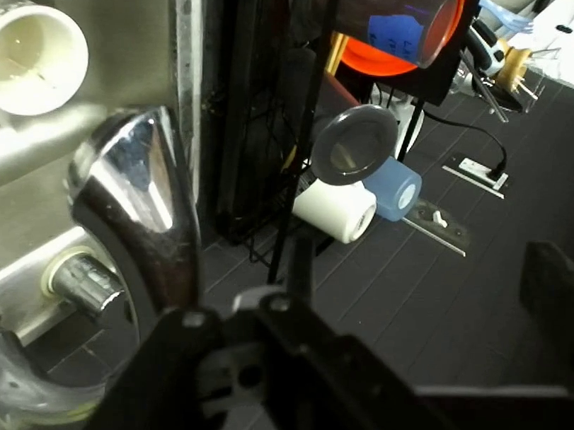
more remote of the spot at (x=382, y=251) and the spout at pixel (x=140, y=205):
spot at (x=382, y=251)
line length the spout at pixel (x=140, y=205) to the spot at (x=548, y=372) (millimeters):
548
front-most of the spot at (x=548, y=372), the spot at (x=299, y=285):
spot at (x=299, y=285)
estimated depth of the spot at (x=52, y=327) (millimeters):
547
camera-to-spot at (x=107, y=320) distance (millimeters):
460
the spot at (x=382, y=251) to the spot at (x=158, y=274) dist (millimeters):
505
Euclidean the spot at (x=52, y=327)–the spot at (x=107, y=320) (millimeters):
122
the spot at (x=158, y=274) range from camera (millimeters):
221
